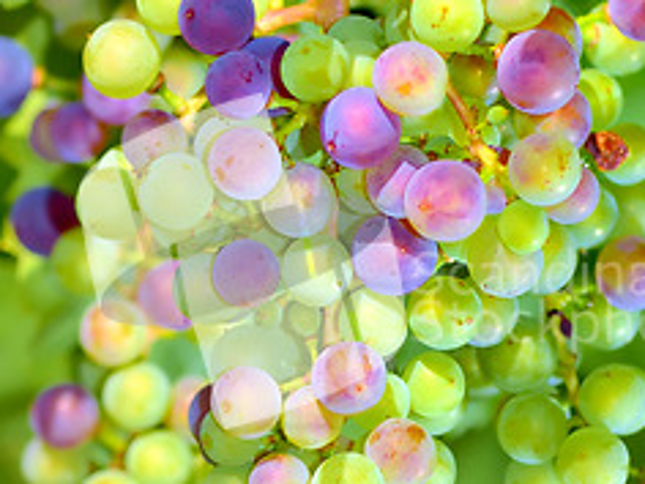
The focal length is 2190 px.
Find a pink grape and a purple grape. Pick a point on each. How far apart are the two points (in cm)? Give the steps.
Pink grape: pixel (392, 258), depth ≈ 33.6 cm
Purple grape: pixel (537, 72), depth ≈ 33.4 cm
Offset in the image plane ≈ 3.6 cm
Depth offset = 33.6 − 33.4 = 0.2 cm
Straight-line distance = √(offset in the image plane² + depth offset²) = √(3.6² + 0.2²) = 3.6 cm
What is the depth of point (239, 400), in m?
0.339
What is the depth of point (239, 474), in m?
0.357
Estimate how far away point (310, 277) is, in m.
0.342
